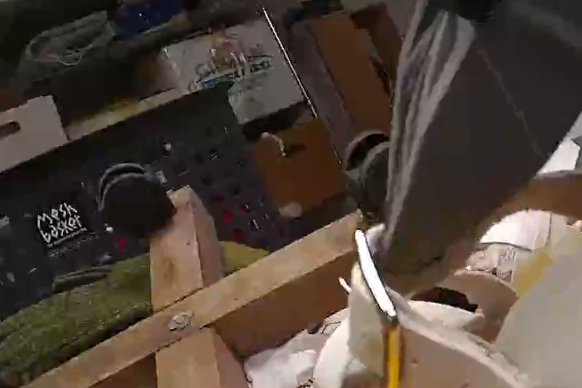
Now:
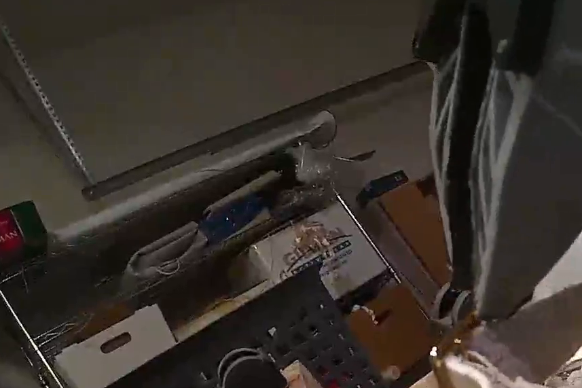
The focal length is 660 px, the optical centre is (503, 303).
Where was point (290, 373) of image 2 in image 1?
[178, 198]
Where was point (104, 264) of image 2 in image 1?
[3, 45]
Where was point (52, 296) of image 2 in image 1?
out of view
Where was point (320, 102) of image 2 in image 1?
out of view
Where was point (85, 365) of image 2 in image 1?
out of view
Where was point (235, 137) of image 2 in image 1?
out of view
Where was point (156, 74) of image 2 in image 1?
out of view
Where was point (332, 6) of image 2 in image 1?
out of view
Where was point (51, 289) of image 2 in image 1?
out of view
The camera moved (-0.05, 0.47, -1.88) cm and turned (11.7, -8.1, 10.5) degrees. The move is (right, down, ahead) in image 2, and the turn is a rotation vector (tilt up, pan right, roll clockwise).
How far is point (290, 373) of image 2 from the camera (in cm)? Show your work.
Match in image 1: (178, 198)
Lens distortion: too large to triangulate
Depth by eye ≈ 55.1 cm
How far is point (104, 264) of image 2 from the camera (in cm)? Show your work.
Match in image 1: (3, 45)
Lens distortion: too large to triangulate
Depth by eye ≈ 220.3 cm
